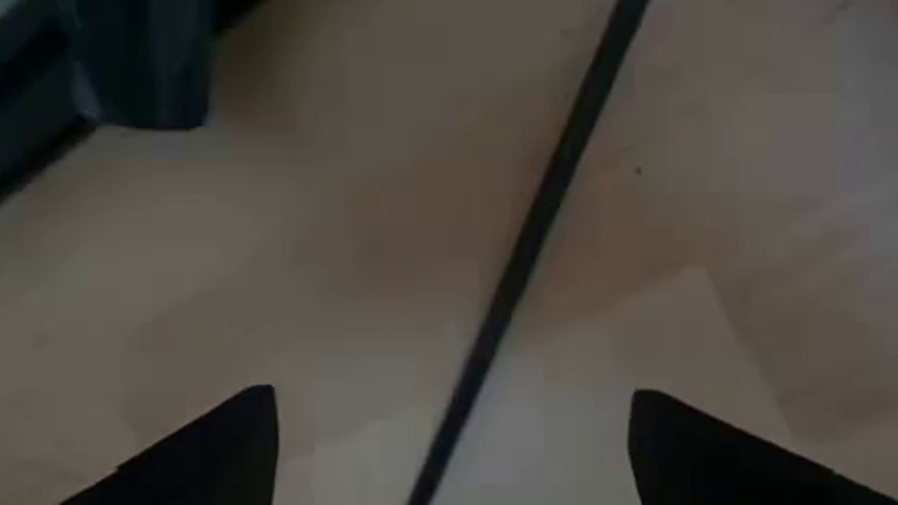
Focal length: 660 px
* **the stick at 514,279 side relative to gripper (left/right):** right
* **remaining stroke from the gripper tips to the stick at 514,279:** 1.2 inches
* **Cam-frame TCP up/down to face the stick at 514,279:** up
